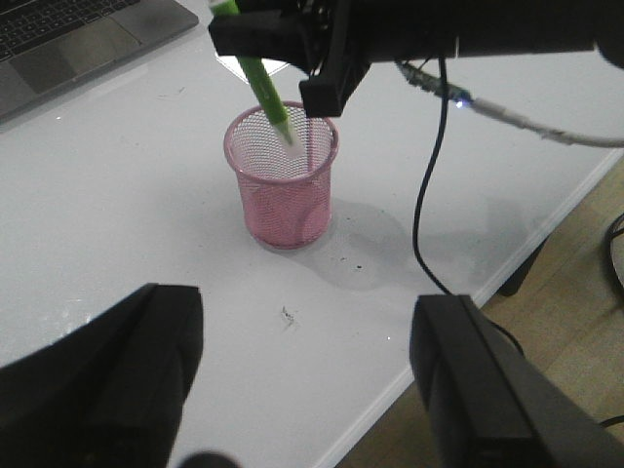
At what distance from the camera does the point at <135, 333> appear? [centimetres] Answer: 9.4 centimetres, roughly.
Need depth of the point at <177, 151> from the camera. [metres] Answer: I'd estimate 0.500 metres.
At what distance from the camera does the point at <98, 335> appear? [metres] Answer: Around 0.087 metres.
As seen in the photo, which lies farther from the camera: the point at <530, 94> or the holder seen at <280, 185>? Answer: The more distant is the point at <530, 94>.
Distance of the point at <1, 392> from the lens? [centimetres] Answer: 7.0 centimetres or so.
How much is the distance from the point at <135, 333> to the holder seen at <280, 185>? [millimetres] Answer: Roughly 255 millimetres in a straight line.
